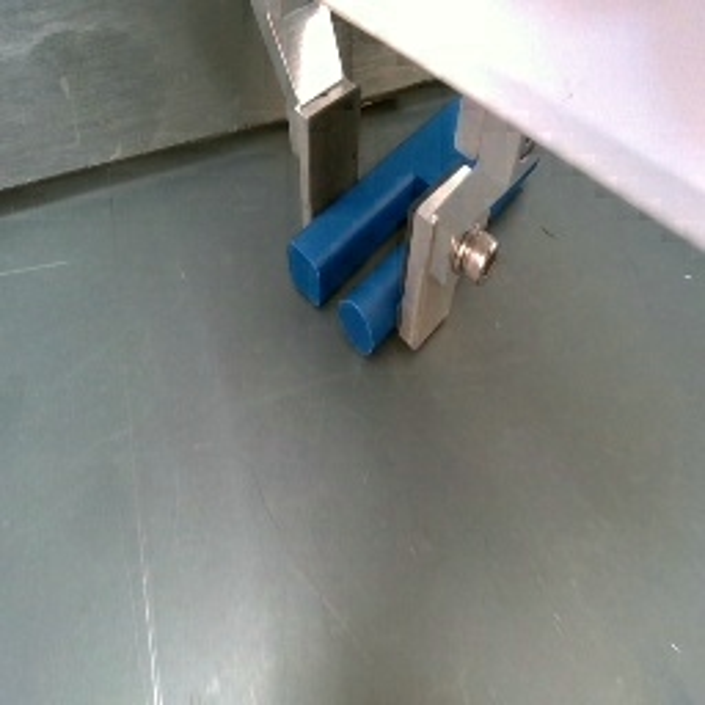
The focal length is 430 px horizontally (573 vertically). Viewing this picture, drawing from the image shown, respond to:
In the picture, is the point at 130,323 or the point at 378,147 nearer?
the point at 130,323

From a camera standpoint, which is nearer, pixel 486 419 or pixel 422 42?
pixel 422 42

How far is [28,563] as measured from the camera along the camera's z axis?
10.9 centimetres

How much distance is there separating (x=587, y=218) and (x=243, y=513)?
154mm

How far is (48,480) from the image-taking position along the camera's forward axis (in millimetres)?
119

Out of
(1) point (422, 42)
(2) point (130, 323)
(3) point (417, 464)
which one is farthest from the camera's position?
(2) point (130, 323)

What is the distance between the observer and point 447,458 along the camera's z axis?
0.407ft

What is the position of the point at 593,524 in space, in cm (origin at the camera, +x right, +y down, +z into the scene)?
(6.7, 3.4, 11.6)

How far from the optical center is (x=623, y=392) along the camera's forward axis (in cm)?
13.5

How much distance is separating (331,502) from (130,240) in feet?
0.356

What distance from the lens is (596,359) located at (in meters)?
0.140

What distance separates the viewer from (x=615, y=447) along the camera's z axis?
0.126 metres

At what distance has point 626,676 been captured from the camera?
0.100 metres

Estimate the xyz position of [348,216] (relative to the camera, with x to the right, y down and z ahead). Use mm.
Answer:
(1, -37, 154)

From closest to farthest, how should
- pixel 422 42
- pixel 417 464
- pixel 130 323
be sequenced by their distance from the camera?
pixel 422 42 < pixel 417 464 < pixel 130 323

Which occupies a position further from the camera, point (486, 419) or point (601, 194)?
point (601, 194)

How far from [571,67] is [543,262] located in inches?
4.11

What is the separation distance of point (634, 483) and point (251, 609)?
4.25 inches

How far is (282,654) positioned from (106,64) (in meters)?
0.169

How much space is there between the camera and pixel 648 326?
0.481 feet

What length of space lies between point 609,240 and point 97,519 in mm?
188

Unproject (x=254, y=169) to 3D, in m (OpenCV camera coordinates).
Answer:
(-0.038, -0.059, 0.181)

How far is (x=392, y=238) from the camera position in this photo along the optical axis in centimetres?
16.8
